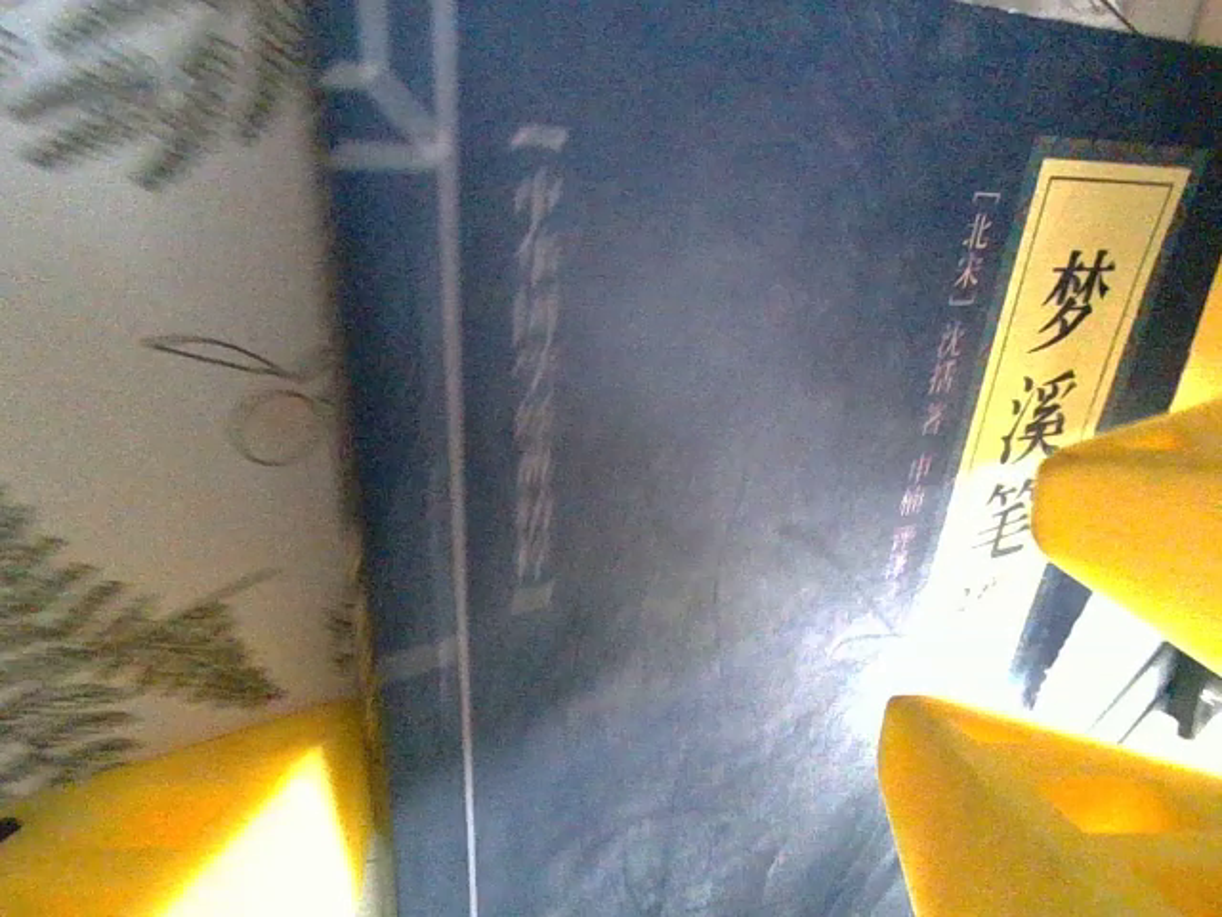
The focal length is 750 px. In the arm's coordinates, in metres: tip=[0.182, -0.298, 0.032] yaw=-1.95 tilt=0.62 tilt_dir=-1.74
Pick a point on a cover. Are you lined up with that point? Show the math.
Cover: pixel (726, 381)
Spot straight below the gripper: (609, 711)
Error right in the image: about 0.014 m
Error up in the image: about 0.043 m
Image right, in the arm's axes = (cos(yaw), sin(yaw)) = (cos(-1.95), sin(-1.95)) = (-0.370, -0.929)
Image up, in the arm's axes = (-sin(yaw), cos(yaw)) = (0.929, -0.370)
Move = error right * image right + error up * image up = 0.014 * (-0.370, -0.929) + 0.043 * (0.929, -0.370) = (0.035, -0.029) m
Goal = tip + move = (0.182, -0.298) + (0.035, -0.029) = (0.217, -0.327) m
Distance to move = sqrt(0.035^2 + (-0.029)^2) = 0.045 m
Lined up (within 0.02 m)? 0.045 >= 0.02, so no
